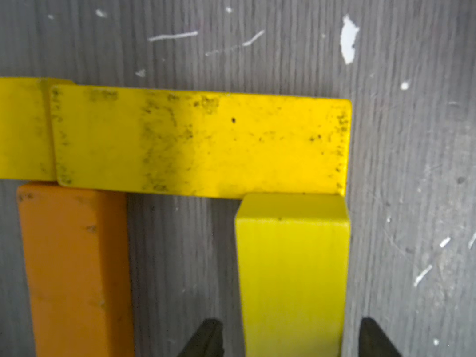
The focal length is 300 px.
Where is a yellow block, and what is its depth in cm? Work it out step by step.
Pixel: (292, 273)
Edges: (242, 319), (343, 319)
Size in pixels = 343 - 242 = 101 px
Real size ≈ 2.7 cm
Distance = focal length × real size / size in pixels = 300 × 2.7 / 101 = 8.0 cm
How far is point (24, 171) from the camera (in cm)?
9.2
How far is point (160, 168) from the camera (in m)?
0.089
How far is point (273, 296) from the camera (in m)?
0.079
